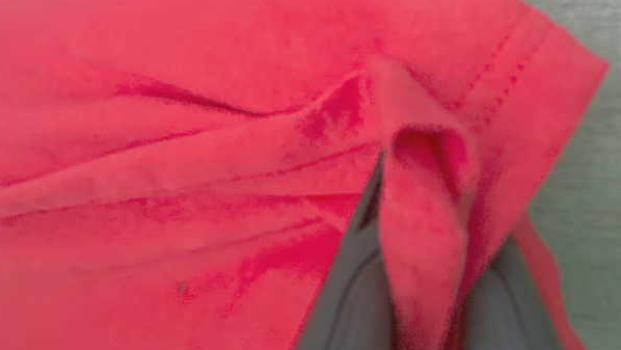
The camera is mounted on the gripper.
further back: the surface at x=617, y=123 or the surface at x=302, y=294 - the surface at x=302, y=294
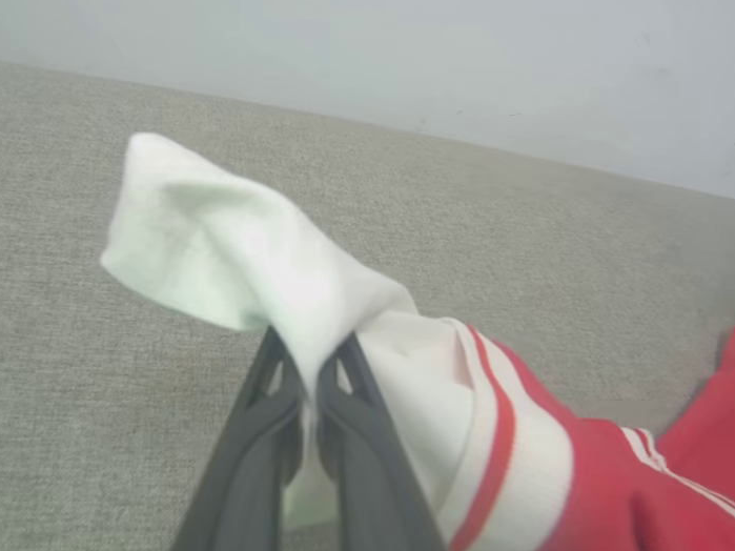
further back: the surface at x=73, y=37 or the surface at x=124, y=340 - the surface at x=73, y=37
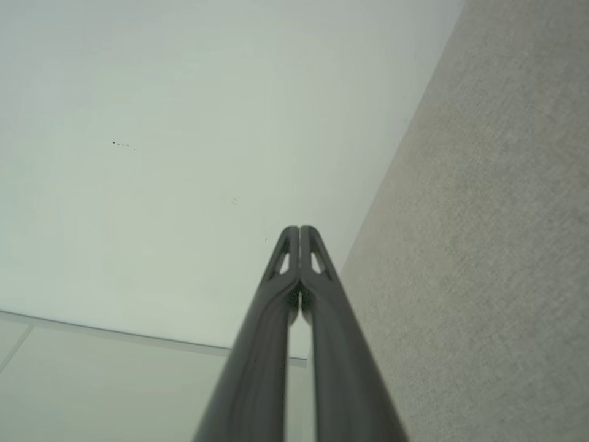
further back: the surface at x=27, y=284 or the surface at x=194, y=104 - the surface at x=27, y=284
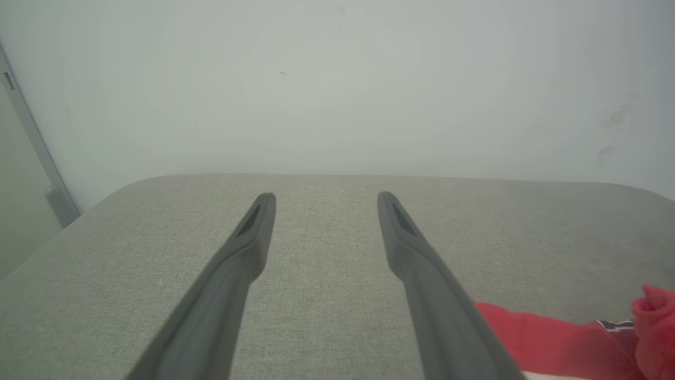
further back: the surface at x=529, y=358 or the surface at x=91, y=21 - the surface at x=91, y=21
